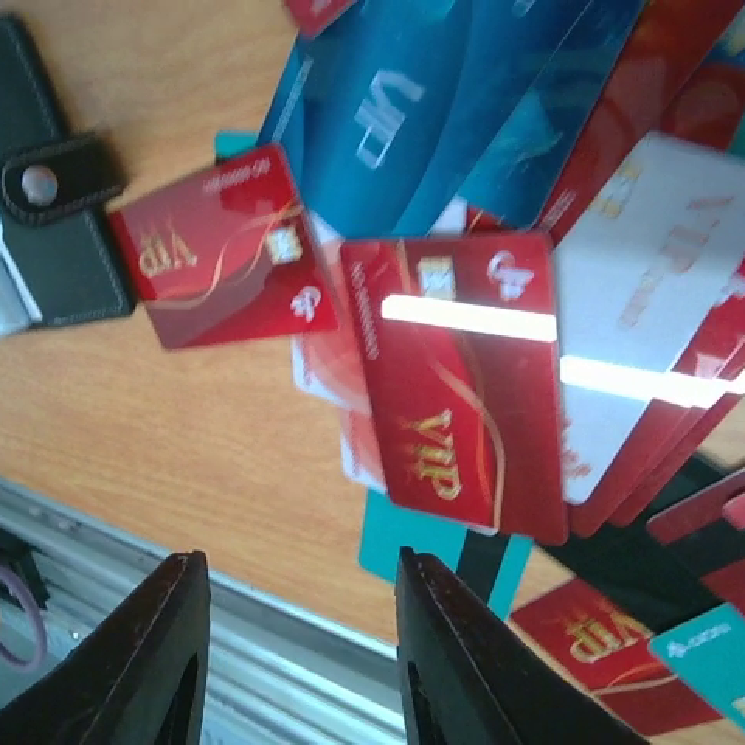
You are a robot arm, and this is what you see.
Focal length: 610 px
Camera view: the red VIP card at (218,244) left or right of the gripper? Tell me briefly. The red VIP card at (218,244)? left.
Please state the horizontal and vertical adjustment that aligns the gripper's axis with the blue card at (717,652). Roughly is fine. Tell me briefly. Just 107mm right and 62mm down.
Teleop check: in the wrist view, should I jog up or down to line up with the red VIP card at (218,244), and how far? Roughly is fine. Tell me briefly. 24mm up in the tool frame.
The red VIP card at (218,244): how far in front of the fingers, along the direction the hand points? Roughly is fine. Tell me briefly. Around 114mm to go.
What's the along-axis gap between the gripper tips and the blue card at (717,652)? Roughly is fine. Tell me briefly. Something like 38mm.
